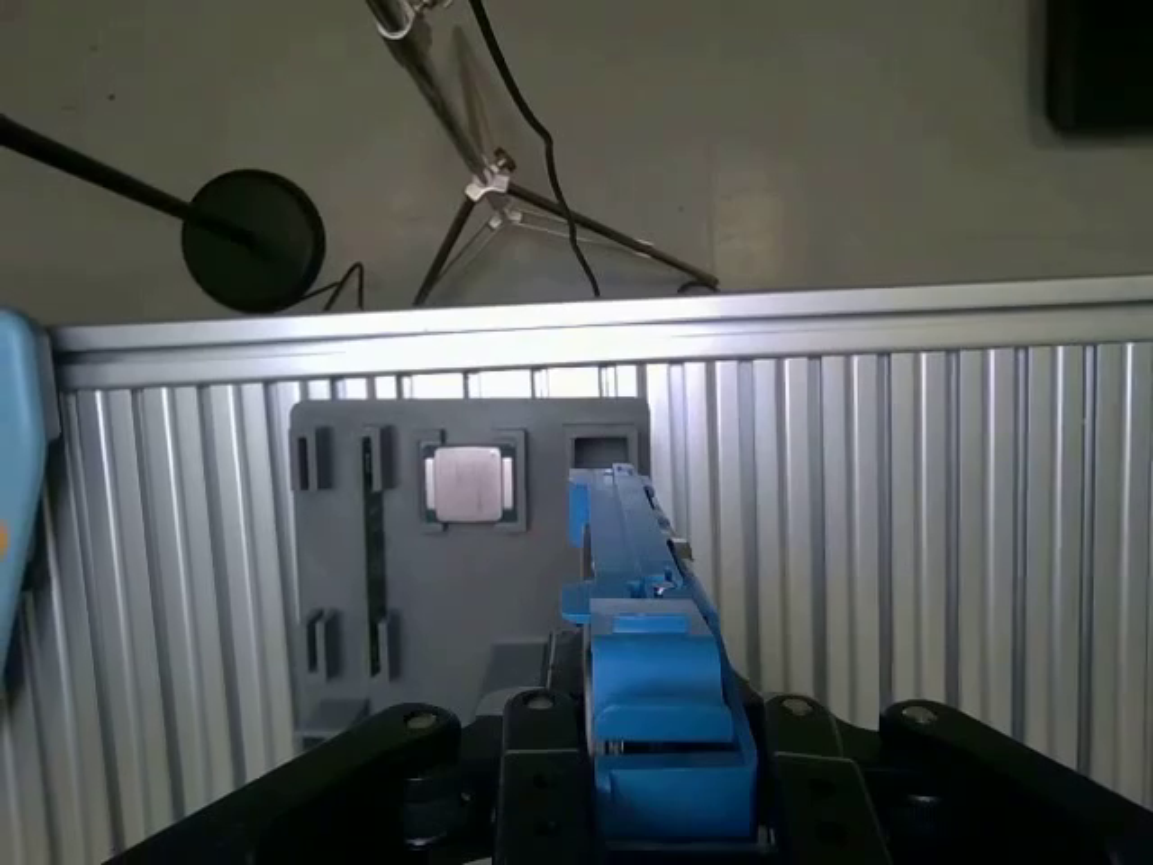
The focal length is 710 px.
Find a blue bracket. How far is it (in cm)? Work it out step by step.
Pixel: (671, 737)
Edges: (591, 666), (723, 644)
Size in pixels = √((723 − 591)² + (666 − 644)²) = 134 px
True size ≈ 1.9 cm
Distance = focal length × true size ÷ size in pixels = 710 × 1.9 ÷ 134 = 10.1 cm
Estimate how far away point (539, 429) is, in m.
0.406
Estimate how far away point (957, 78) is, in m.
1.165
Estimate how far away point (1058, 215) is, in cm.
118.2
